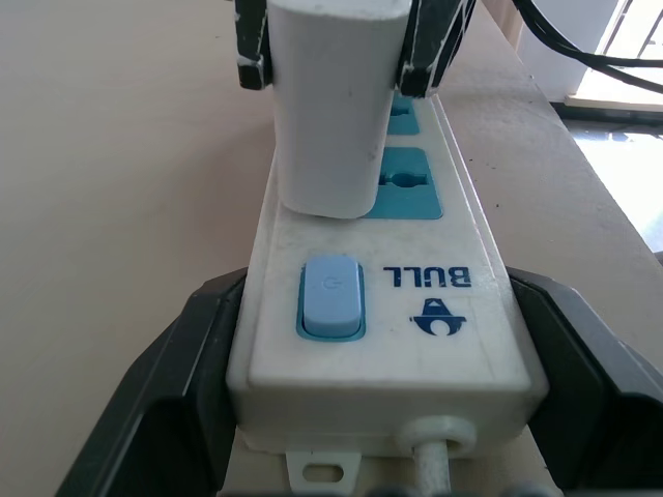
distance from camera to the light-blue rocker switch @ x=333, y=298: 3 inches
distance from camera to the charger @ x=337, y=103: 3 inches
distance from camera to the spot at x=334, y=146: 3 inches
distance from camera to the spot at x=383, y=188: 4 inches
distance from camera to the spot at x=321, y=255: 4 inches
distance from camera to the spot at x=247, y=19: 3 inches
